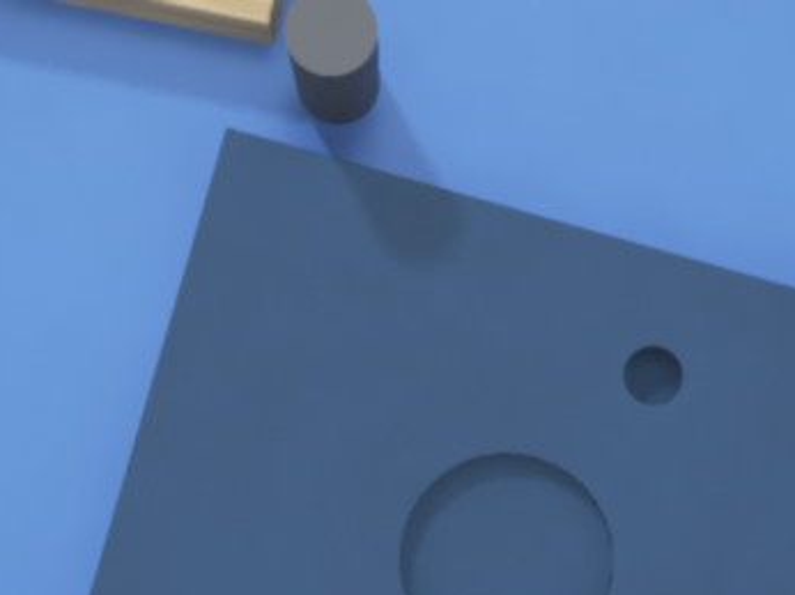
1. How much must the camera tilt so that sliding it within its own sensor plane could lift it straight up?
approximately 83°
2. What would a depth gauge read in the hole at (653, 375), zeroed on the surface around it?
approximately 8 mm
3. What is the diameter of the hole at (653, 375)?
approximately 13 mm
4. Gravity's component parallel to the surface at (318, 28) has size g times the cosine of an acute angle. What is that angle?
approximately 90°
